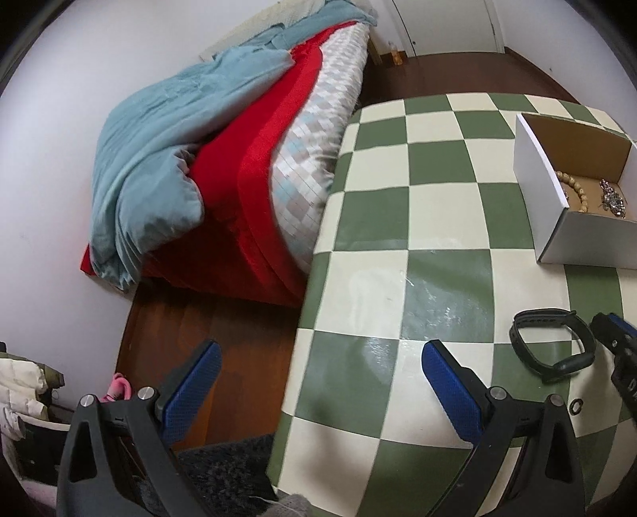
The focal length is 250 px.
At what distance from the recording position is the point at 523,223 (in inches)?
6.30

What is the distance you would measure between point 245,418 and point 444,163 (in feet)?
2.708

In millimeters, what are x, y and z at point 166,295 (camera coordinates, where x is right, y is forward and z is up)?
(-856, 1160, -143)

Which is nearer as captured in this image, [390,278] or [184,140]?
[390,278]

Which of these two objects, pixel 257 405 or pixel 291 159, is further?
pixel 257 405

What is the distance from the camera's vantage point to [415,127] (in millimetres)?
273

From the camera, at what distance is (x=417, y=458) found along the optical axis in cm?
12.4

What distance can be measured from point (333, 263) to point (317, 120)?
0.299 metres

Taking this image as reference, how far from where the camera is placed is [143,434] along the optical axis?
44mm

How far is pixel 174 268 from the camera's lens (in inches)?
22.70

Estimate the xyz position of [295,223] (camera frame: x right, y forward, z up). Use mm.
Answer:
(-35, 332, 64)

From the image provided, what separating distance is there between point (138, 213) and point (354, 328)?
0.382 m

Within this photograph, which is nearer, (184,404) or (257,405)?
(184,404)

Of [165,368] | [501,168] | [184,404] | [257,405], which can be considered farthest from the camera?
[165,368]

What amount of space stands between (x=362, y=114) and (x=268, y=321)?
66.4 centimetres

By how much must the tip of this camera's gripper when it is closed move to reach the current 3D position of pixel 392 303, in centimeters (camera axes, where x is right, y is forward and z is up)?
(5.8, 5.9, 0.8)

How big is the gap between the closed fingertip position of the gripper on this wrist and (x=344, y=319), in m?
0.074

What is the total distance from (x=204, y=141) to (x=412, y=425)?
24.30 inches

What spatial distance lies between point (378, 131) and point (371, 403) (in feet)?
1.088

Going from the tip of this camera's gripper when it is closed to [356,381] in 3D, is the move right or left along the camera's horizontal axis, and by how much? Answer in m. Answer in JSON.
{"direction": "right", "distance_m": 0.027}

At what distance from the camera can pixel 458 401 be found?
0.070m

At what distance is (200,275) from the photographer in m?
0.560

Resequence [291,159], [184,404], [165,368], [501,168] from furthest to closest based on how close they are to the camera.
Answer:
1. [165,368]
2. [291,159]
3. [501,168]
4. [184,404]

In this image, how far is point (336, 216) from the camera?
25.9 centimetres

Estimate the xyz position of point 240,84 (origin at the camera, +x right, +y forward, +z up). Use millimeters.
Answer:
(-204, 466, 474)

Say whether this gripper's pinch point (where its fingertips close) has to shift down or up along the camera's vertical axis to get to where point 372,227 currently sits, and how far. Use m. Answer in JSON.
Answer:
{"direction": "up", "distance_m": 0.076}

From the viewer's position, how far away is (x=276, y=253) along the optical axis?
37.7cm
